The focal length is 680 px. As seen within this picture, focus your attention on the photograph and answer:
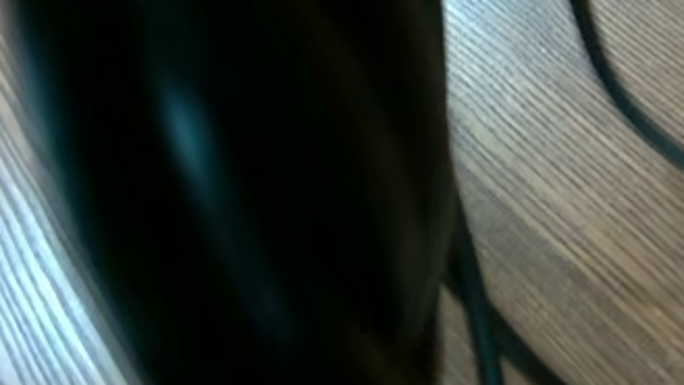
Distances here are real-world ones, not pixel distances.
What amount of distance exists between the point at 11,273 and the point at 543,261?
24.6cm

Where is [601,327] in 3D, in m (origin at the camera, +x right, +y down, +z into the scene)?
(0.087, 0.045, 0.224)

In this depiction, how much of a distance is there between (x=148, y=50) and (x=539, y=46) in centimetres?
20.4

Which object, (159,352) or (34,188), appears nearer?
(159,352)

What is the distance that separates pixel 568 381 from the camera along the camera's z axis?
0.739ft

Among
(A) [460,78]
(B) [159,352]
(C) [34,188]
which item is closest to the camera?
(B) [159,352]

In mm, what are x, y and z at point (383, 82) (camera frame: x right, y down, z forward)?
(5, -14, 85)

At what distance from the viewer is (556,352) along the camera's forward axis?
0.228m

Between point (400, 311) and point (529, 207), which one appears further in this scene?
point (529, 207)

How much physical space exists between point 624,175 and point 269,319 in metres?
0.186

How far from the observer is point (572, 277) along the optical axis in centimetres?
23.0

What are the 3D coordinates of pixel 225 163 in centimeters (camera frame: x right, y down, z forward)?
(-1.2, -0.3, 7.2)

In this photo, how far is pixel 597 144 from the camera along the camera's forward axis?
233 mm

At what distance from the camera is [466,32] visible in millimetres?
258

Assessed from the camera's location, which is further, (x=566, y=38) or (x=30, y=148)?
(x=30, y=148)

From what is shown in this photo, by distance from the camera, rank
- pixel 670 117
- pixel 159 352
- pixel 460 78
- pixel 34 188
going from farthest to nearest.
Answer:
pixel 34 188
pixel 460 78
pixel 670 117
pixel 159 352

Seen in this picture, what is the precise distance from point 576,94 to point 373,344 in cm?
18.3

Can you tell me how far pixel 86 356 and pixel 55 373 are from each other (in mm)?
19

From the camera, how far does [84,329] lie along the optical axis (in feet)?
0.993

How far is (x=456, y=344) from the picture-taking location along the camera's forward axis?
0.241m

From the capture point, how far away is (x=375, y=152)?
8.3cm

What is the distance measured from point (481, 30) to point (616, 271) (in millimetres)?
101

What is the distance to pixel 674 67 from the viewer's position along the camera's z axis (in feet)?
0.748
